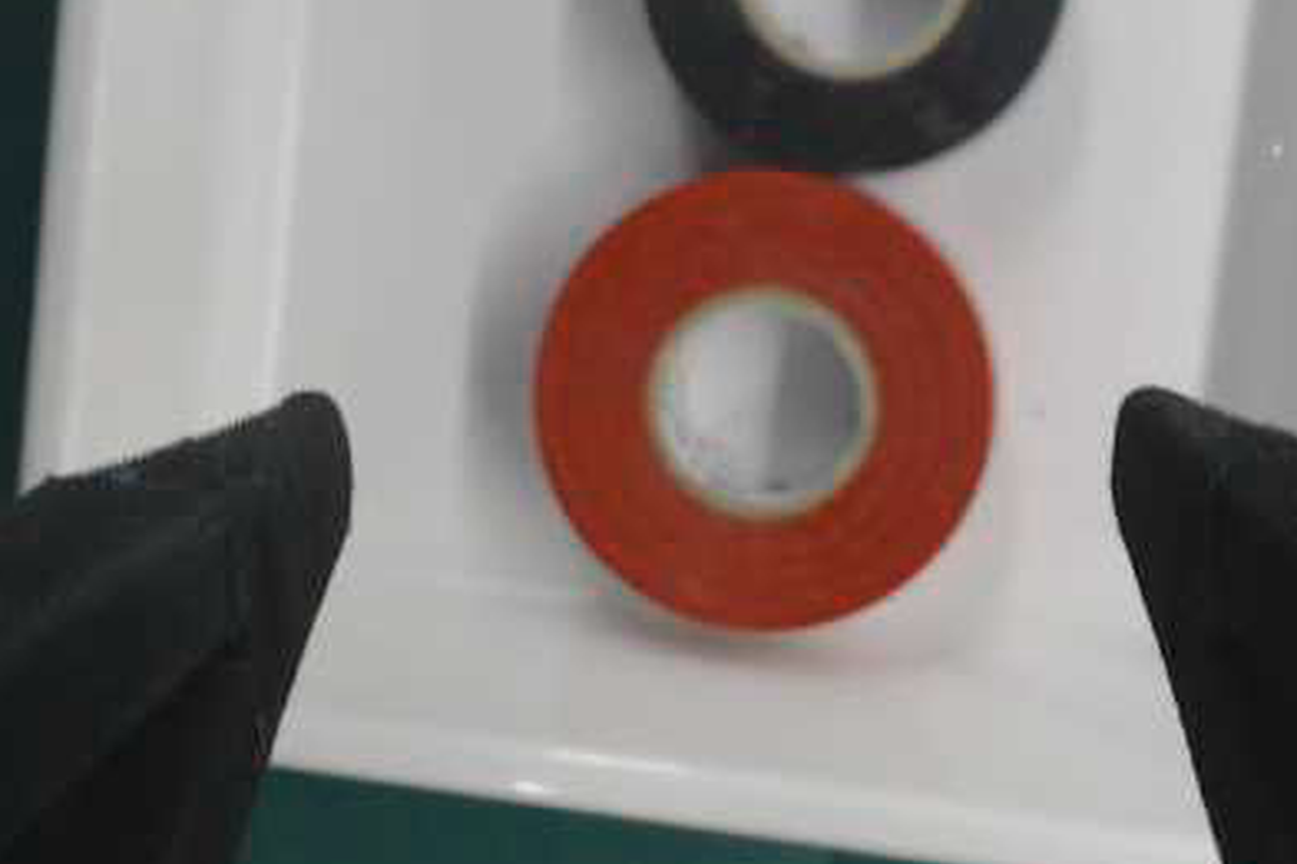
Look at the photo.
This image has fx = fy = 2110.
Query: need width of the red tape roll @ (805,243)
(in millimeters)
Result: Probably around 71 millimeters.
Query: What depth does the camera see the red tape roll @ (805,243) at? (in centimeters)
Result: Roughly 33.0 centimeters from the viewpoint.
